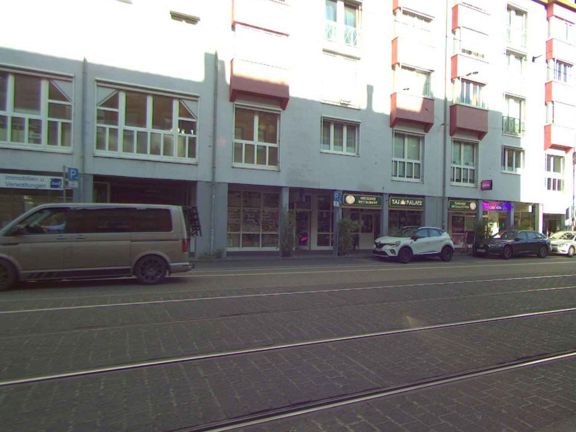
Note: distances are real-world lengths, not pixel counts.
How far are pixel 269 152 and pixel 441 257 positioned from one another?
1000 centimetres

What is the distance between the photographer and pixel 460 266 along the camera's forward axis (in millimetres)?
13795

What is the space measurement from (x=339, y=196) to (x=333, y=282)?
34.2 ft

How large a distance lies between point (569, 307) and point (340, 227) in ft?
40.1

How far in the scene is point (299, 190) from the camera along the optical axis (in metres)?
18.6

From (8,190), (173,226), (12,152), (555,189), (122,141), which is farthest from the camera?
(555,189)

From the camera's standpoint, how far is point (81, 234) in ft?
29.7

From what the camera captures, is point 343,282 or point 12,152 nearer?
point 343,282

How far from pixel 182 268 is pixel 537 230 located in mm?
24349

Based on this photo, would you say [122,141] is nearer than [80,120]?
No

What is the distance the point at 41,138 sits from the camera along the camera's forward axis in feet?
46.7

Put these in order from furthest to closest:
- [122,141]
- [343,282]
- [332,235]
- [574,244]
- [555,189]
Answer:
[555,189] → [574,244] → [332,235] → [122,141] → [343,282]

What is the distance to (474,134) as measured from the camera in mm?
22431

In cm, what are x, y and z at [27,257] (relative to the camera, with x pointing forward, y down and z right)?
(873, 84, -555)

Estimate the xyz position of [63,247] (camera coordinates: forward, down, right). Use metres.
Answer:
(8.93, 0.67, -4.91)

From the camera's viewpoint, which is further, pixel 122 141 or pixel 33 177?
pixel 122 141

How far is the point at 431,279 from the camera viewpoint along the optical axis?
9285mm

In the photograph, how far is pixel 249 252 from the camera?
677 inches

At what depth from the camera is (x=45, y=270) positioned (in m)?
8.82

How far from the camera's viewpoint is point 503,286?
8.50m

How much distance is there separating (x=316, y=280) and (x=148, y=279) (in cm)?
408

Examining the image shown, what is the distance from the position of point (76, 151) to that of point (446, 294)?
1338cm

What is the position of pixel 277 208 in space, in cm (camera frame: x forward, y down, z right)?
(2077, -36, -53)
